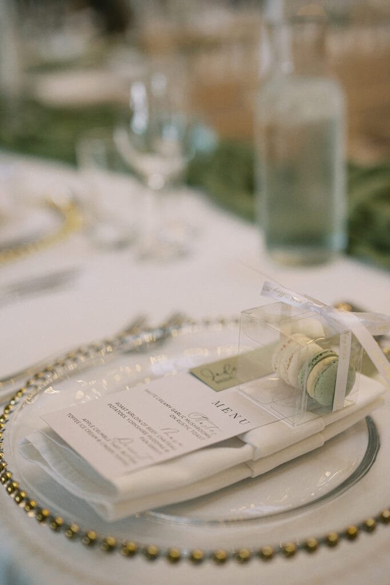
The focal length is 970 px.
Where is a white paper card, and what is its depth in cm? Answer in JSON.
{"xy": [152, 423], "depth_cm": 63.0}
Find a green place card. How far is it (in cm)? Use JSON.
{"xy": [236, 368], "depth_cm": 67.9}
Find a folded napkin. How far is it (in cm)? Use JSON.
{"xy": [195, 463], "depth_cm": 59.6}
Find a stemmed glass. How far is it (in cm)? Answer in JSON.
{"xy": [157, 160], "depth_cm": 115.4}
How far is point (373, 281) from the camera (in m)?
1.005
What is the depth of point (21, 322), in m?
0.945
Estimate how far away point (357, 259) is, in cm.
107.3
